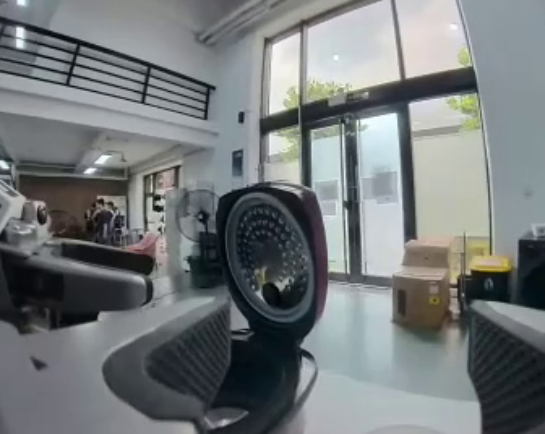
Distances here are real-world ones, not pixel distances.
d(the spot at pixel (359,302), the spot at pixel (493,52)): 3.3 m
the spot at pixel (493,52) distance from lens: 1.5 m
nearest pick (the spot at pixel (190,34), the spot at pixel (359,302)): the spot at pixel (359,302)
